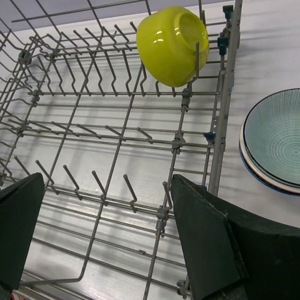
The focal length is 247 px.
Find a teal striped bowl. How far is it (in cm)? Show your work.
Position in the image: (278, 144)
Opposite edges: (274, 93), (274, 188)
Span in the image = 188 - 93 = 95 px
Real span ≈ 10.7 cm
Depth = focal length · real span / span in the image = 247 · 10.7 / 95 = 27.8 cm
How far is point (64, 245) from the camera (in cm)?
37.4
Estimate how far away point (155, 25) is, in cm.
31.8
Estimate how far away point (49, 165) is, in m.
0.445
